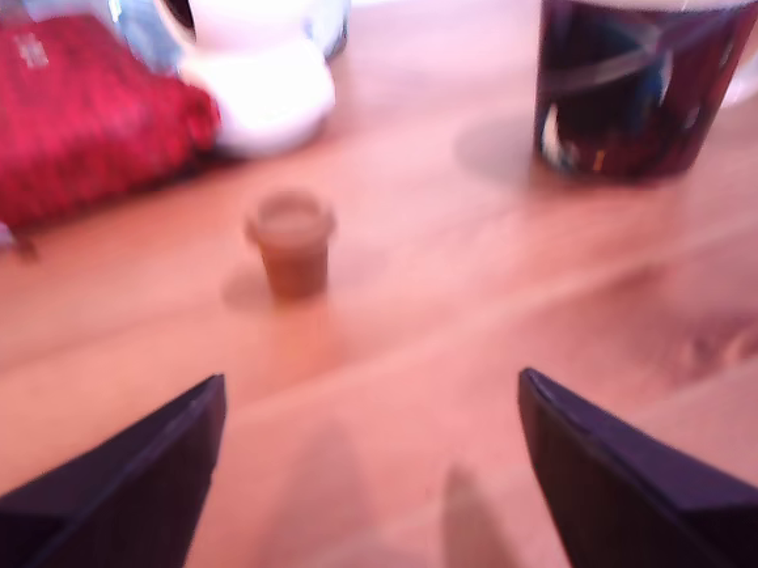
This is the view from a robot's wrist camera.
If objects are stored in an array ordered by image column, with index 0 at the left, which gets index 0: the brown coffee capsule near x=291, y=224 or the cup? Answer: the brown coffee capsule
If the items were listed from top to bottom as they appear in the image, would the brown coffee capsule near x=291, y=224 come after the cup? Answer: yes
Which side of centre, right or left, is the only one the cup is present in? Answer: right
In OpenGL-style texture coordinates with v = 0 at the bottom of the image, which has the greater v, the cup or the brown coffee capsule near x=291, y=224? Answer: the cup
